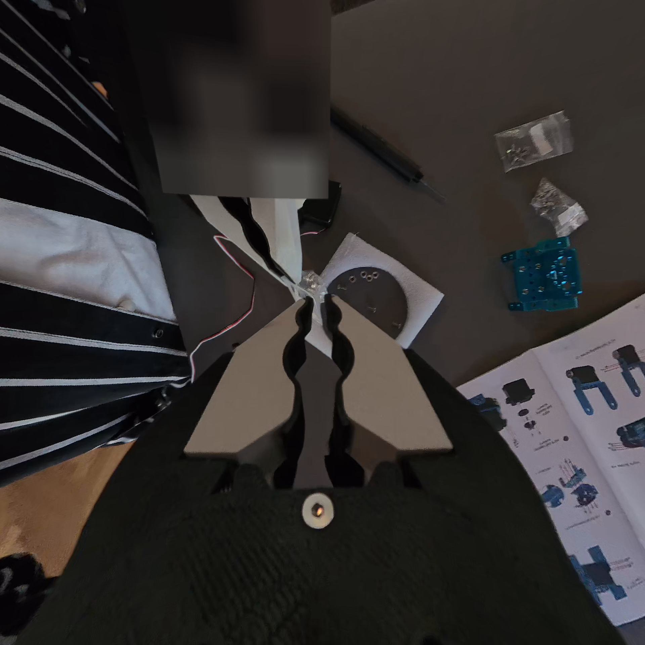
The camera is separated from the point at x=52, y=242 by 8.2 inches.
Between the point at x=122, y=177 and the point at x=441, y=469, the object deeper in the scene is the point at x=122, y=177.
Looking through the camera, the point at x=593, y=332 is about 10.3 inches away.
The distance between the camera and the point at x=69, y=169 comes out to 8.6 inches.
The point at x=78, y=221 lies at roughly 8.8 inches from the camera.
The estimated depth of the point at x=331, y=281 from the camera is 11.1 inches.
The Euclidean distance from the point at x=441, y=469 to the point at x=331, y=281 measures 9.3 inches.
